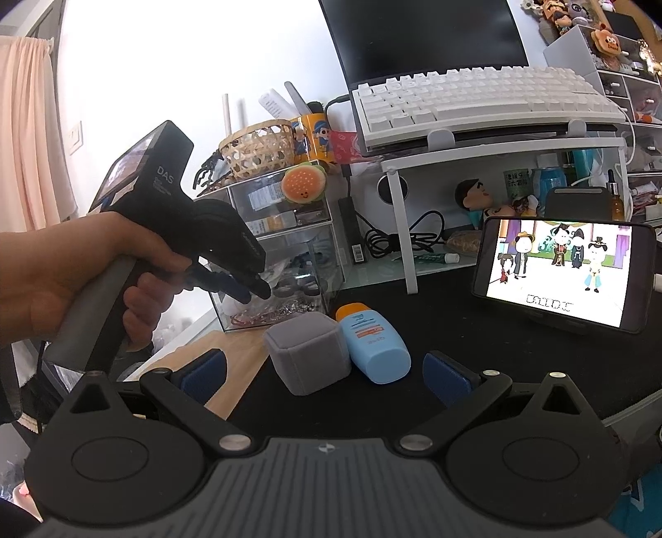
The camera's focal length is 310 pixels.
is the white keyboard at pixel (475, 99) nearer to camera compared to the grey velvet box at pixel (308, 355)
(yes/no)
No
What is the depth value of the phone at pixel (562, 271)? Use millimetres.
Approximately 182mm
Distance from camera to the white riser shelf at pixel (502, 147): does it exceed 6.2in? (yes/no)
Yes
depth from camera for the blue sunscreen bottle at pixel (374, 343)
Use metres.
Approximately 0.210m
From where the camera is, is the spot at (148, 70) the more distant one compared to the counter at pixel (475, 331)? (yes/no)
Yes
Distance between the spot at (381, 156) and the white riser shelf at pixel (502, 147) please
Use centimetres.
Approximately 13.2cm
